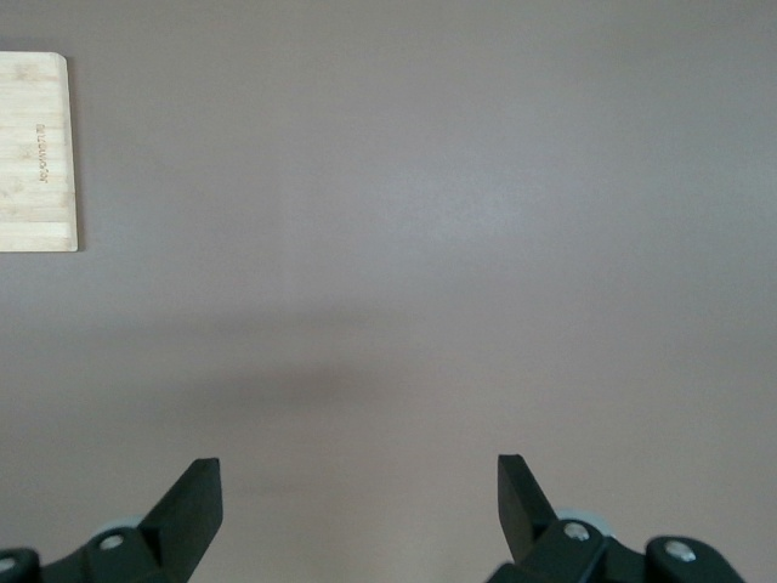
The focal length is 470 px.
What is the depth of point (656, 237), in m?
0.61
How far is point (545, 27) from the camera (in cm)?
58.5
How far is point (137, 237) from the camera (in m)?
0.60
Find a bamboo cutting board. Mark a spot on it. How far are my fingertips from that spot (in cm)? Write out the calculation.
Where the fingertips would meet: pixel (360, 464), depth ≈ 16.4 cm
Bamboo cutting board: pixel (37, 145), depth ≈ 57.4 cm
Ahead = object depth − fingertip depth = 57.4 − 16.4 = 41.0 cm
Right of the fingertips ≈ -42.7 cm
Down from the fingertips ≈ -24.3 cm
Total distance = √(ahead² + right² + down²) = √(41.0² + (-42.7)² + (-24.3)²) = 64.0 cm
